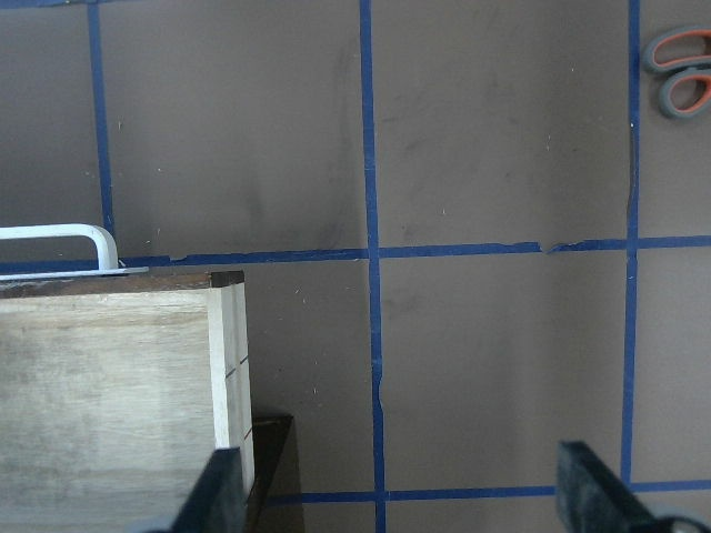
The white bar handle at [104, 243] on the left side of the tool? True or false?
True

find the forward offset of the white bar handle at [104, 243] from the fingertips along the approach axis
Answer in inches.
6.8 in from the fingertips.

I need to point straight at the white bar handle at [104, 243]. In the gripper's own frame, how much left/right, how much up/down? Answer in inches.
Shift 6.9 in to the left and 2.2 in up.

